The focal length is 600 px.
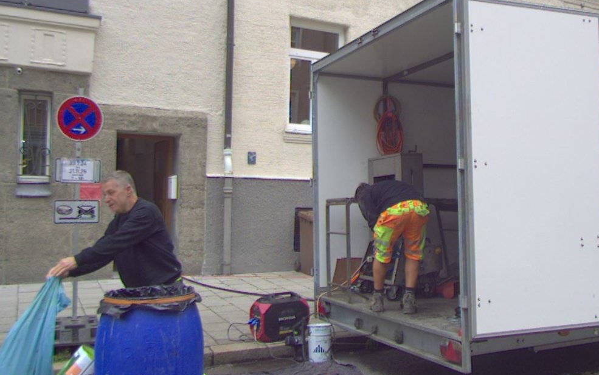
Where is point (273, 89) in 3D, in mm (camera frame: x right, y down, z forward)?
(-443, -1670, 10691)

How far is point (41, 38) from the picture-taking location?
9.03 m

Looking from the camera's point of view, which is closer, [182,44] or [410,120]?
[410,120]

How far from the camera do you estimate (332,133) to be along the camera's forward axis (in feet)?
21.1

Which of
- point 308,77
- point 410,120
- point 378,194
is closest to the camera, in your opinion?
point 378,194

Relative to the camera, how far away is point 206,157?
402 inches

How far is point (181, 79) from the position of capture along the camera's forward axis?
10034mm

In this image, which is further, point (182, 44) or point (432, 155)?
point (182, 44)

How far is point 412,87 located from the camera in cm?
685

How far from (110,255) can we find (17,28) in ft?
19.8

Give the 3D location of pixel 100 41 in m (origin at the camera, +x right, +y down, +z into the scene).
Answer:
(-3.09, -2.19, 9.50)

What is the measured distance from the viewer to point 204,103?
10.2 meters

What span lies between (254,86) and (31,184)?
3839 mm

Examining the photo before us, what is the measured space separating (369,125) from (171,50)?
15.2 feet

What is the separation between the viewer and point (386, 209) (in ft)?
16.1

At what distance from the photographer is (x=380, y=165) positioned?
21.3 ft

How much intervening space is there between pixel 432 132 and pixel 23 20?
20.2 ft

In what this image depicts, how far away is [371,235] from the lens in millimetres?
4911

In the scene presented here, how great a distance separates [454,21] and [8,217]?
24.0 feet

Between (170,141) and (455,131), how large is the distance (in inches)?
286

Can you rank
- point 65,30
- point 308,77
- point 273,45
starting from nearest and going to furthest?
point 308,77
point 65,30
point 273,45

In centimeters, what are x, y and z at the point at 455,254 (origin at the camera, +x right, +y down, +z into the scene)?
(107, 44, 405)

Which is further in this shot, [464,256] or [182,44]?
[182,44]
